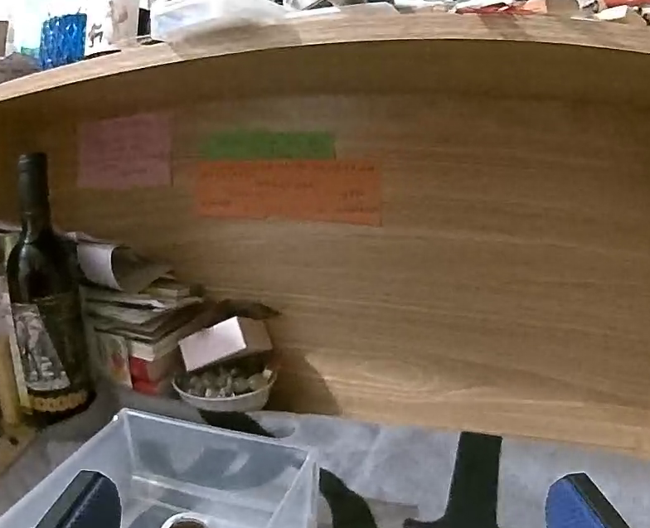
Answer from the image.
[request] Work out how far the spot at pixel x=291, y=320 is from the camera's viewpoint. Answer in centimeters.
[reply] Approximately 54.4 cm
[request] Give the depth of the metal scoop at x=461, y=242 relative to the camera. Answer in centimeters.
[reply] Not in view
[request] Estimate the distance from the camera to the spot at pixel x=292, y=288. Answer in centimeters.
[reply] Approximately 53.7 cm
[request] Where in the image can you see a wooden desk alcove?
[reply] x=511, y=302
